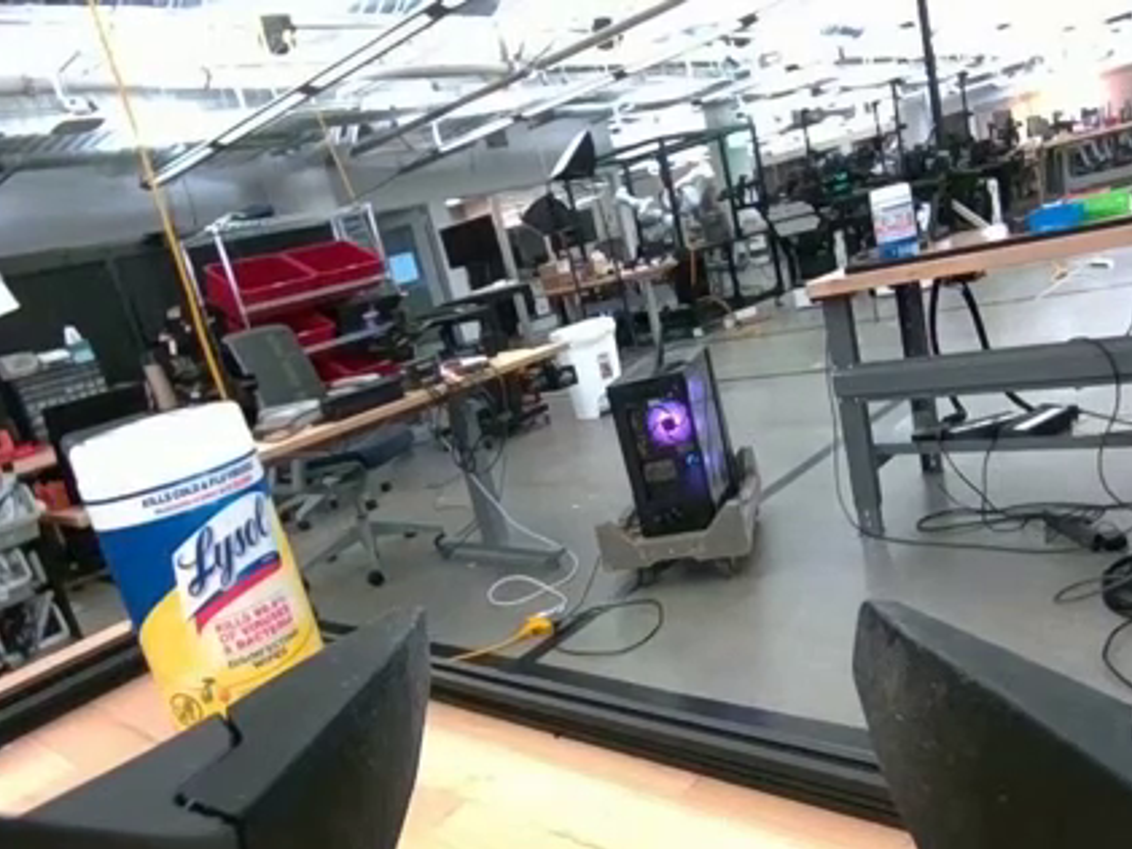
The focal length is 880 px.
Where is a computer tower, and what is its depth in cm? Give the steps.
Location: (668, 412)
Opposite edges: (658, 372), (695, 529)
Size in pixels = √((695 − 658)² + (529 − 372)²) = 161 px
Real size ≈ 47.8 cm
Distance = focal length × real size ÷ size in pixels = 880 × 47.8 ÷ 161 = 261.3 cm
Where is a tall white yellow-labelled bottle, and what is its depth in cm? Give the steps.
Location: (170, 479)
Opposite edges: (119, 589), (280, 527)
Size in pixels = √((280 − 119)² + (589 − 527)²) = 173 px
Real size ≈ 9.8 cm
Distance = focal length × real size ÷ size in pixels = 880 × 9.8 ÷ 173 = 49.8 cm
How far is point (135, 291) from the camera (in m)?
4.503
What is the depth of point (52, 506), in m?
2.170
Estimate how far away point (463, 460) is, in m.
3.048
